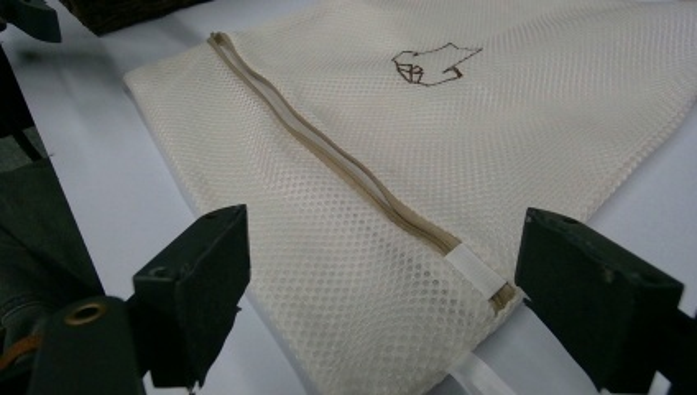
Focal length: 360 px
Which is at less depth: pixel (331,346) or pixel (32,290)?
pixel (331,346)
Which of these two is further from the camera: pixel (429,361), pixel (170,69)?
pixel (170,69)
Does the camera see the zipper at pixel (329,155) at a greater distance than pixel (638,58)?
no
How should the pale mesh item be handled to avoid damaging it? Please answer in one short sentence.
Grip the fabric gently and avoid snagging or stretching the mesh.
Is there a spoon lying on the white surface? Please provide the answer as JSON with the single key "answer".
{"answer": "no"}
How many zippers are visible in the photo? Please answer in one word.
One
